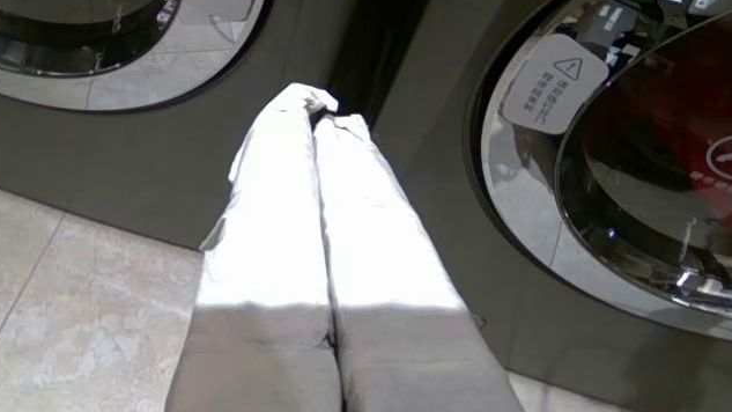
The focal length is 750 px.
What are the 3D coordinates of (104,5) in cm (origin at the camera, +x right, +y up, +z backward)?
(-24.3, 18.6, -66.3)

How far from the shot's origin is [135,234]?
1126 mm

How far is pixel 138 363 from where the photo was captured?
104.3cm

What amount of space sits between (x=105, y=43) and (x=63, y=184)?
0.388 metres

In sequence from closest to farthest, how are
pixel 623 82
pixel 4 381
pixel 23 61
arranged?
pixel 623 82 → pixel 23 61 → pixel 4 381

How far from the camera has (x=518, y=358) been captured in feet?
3.544

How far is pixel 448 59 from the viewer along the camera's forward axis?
623 mm

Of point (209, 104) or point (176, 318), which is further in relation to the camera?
point (176, 318)

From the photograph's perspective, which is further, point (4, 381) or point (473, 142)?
point (4, 381)

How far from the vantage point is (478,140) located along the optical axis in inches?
27.04

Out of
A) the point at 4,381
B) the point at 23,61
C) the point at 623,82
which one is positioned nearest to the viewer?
the point at 623,82

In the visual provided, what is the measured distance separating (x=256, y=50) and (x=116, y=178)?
1.252 ft

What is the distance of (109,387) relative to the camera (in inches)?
40.20

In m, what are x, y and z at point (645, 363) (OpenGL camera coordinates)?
(0.338, -0.194, -1.003)

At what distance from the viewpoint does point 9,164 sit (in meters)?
1.020

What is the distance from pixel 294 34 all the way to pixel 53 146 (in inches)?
17.52

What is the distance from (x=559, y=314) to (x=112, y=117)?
0.572 m

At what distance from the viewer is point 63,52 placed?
0.737m

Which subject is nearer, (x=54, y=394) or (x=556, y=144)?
(x=556, y=144)

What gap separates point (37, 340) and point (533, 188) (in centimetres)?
72.8

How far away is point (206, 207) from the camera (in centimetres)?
96.8

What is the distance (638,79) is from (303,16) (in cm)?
26.3

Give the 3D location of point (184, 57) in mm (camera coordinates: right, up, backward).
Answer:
(-173, 141, -693)
